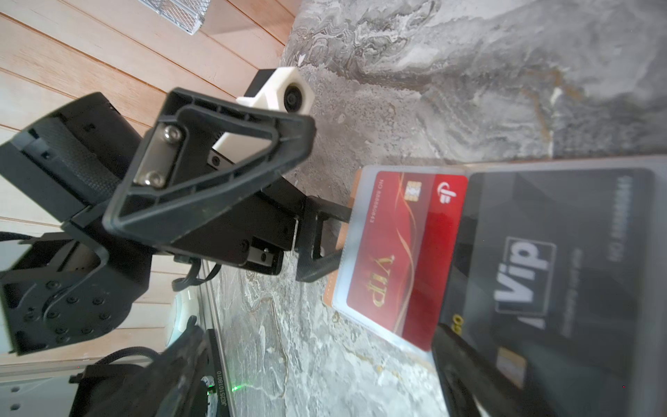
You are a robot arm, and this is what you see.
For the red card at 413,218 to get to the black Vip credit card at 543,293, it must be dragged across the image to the right.
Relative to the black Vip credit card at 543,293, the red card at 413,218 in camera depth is farther.
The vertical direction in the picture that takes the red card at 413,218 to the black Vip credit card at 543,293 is down.
